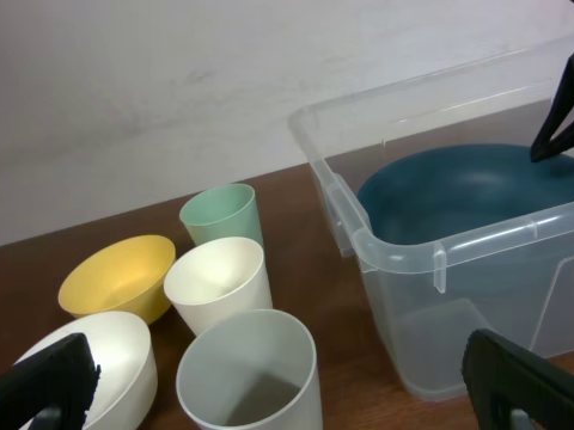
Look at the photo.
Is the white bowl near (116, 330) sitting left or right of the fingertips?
left

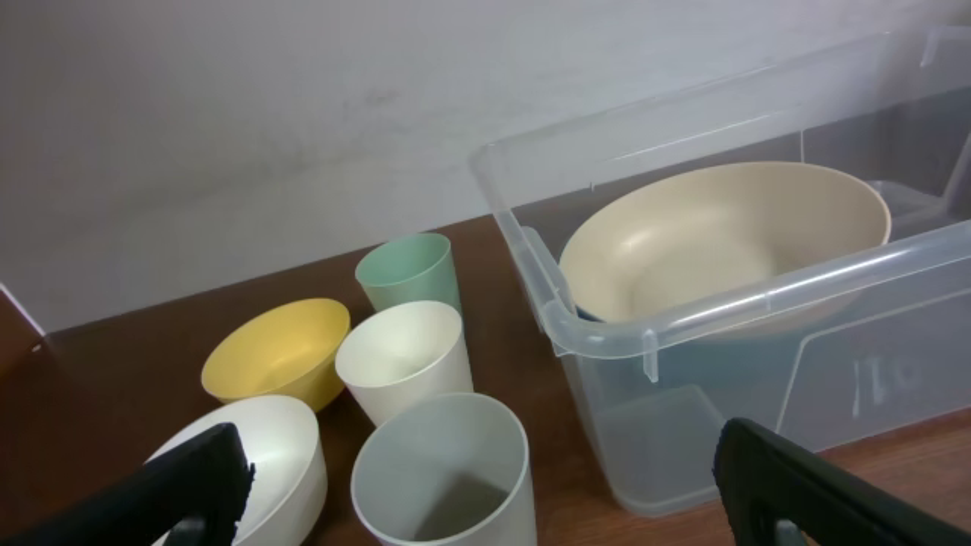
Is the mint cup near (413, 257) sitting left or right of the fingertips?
left

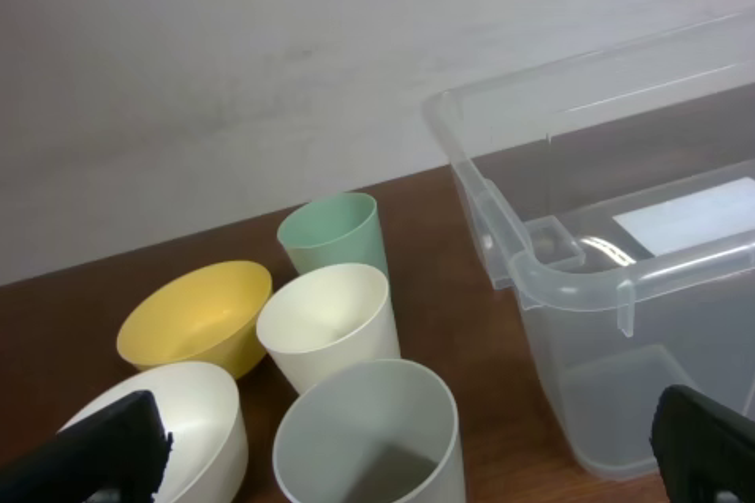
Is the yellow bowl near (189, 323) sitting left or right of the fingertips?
left

